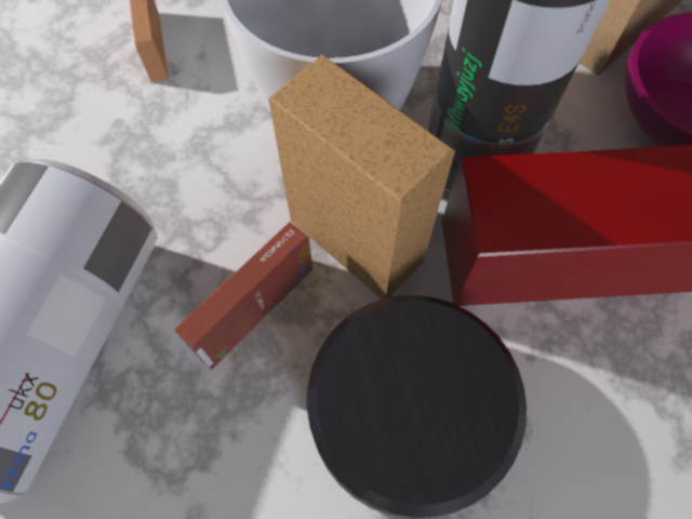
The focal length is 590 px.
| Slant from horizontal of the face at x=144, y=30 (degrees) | 1 |
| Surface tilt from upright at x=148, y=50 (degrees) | 0 |
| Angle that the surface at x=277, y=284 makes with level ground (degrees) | 90 |
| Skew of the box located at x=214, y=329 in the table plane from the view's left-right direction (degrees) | 48 |
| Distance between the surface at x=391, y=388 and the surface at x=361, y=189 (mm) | 77 |
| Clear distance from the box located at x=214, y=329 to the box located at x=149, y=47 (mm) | 133 |
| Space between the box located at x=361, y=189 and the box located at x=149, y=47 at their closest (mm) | 115 |
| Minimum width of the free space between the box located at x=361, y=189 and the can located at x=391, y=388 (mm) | 9 |
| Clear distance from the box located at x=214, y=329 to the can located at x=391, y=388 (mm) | 34 |
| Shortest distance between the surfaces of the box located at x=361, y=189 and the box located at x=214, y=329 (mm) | 11 |
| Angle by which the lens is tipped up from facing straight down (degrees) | 24 |
